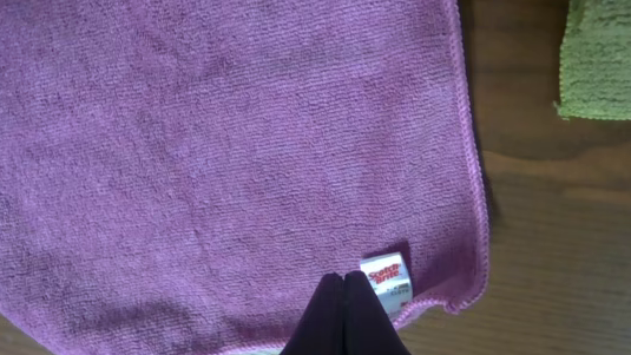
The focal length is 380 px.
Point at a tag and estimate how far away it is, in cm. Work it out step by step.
Position in the image: (385, 269)
Opposite edges: (377, 257), (405, 303)
Span in the image = sqrt((405 - 377)^2 + (303 - 257)^2) = 54 px
Real span: about 2.7 cm
Distance from the camera = focal length * real span / span in the image = 380 * 2.7 / 54 = 19.0 cm
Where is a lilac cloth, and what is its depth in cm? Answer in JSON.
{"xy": [219, 146], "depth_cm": 18.6}
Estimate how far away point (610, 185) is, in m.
0.17
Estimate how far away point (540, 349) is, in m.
0.19
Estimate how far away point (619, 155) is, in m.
0.16
